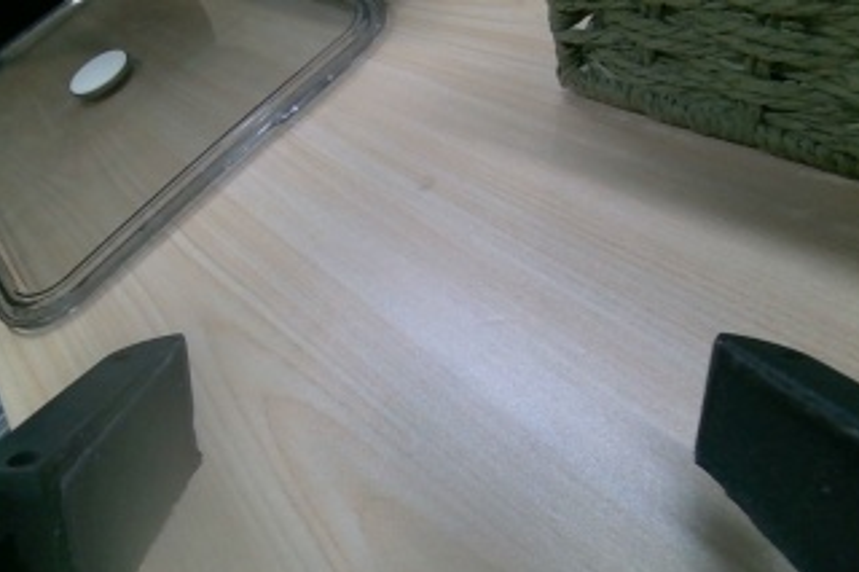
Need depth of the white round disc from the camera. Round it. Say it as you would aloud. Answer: Thirty-one centimetres
